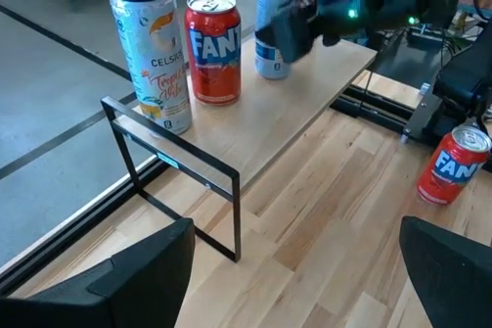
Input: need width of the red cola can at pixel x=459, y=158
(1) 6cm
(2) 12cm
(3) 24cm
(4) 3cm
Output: (1) 6cm
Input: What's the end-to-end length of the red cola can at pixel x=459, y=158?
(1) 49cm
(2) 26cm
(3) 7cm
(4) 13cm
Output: (4) 13cm
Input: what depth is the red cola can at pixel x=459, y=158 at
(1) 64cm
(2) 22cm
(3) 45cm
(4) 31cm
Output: (3) 45cm
